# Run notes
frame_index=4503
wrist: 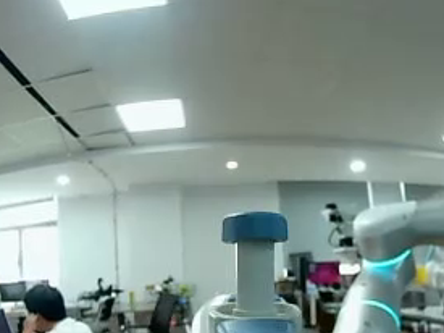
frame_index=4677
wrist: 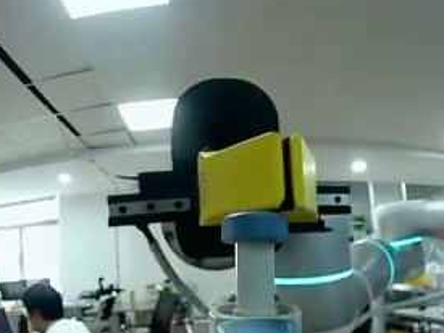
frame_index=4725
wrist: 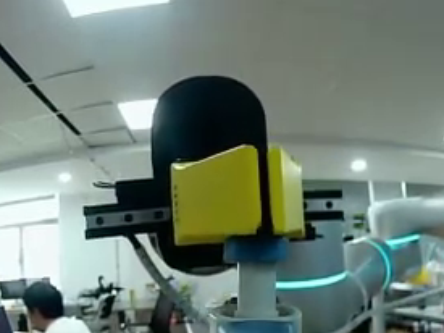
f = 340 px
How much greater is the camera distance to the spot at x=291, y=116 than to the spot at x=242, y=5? Along the optical axis, the spot at x=291, y=116 is offset behind the spot at x=242, y=5 by 1.64 m.
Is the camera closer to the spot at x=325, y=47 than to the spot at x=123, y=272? yes
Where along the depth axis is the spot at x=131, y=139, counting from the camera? The spot at x=131, y=139 has a depth from the camera of 3.89 m.
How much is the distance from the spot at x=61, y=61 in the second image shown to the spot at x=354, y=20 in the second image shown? Going straight from the spot at x=61, y=61 in the second image shown to the spot at x=354, y=20 in the second image shown covers 1.98 m.
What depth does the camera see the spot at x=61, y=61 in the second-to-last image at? The camera depth at the spot at x=61, y=61 in the second-to-last image is 2.24 m.
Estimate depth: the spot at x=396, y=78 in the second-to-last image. The camera sees the spot at x=396, y=78 in the second-to-last image at a depth of 2.65 m.
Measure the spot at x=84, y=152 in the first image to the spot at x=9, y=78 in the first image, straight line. In the real scene, the spot at x=84, y=152 in the first image and the spot at x=9, y=78 in the first image are separated by 1.74 m, point to point.
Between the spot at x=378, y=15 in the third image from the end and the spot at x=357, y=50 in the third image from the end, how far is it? Straight-line distance, the spot at x=357, y=50 in the third image from the end to the spot at x=378, y=15 in the third image from the end: 0.45 m.
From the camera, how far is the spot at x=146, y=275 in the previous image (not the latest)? The spot at x=146, y=275 in the previous image (not the latest) appears at a camera distance of 4.94 m.
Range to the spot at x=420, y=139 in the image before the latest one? By my estimate, the spot at x=420, y=139 in the image before the latest one is 3.91 m from the camera.
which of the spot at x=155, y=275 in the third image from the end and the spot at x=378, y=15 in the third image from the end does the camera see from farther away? Comparing the spot at x=378, y=15 in the third image from the end and the spot at x=155, y=275 in the third image from the end, the more distant object is the spot at x=155, y=275 in the third image from the end.
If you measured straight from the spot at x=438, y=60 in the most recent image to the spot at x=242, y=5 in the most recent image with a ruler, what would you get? Between the spot at x=438, y=60 in the most recent image and the spot at x=242, y=5 in the most recent image, the distance is 1.56 m.
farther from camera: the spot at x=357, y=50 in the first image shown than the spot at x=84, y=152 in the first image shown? no
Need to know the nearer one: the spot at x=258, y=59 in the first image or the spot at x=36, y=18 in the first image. Comparing the spot at x=258, y=59 in the first image with the spot at x=36, y=18 in the first image, the nearer to the camera is the spot at x=36, y=18 in the first image.
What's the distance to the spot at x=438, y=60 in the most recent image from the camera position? The distance from the camera to the spot at x=438, y=60 in the most recent image is 2.27 m.
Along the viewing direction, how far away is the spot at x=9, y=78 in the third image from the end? The image puts the spot at x=9, y=78 in the third image from the end at a depth of 2.22 m.
